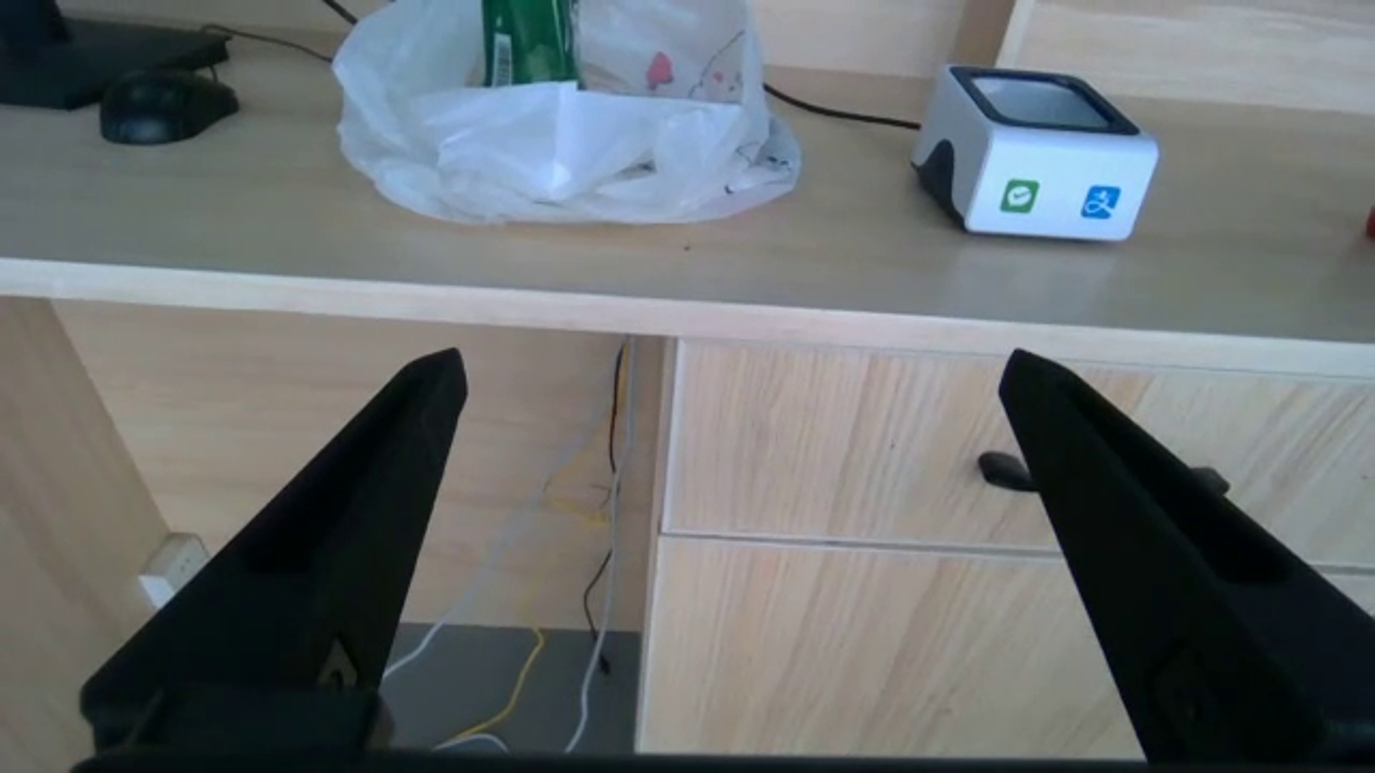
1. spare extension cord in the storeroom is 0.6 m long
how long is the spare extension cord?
0.6 m
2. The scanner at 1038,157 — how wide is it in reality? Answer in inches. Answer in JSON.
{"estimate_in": 5.1}
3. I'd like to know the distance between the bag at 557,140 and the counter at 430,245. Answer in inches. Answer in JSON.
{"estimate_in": 3.7}
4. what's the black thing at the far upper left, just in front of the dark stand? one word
mouse
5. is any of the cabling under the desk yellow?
Yes, there's a yellow cable under the desk.
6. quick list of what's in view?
desk, plastic bag, mouse, white payment scanner box, drawers, cables, gripper jaws
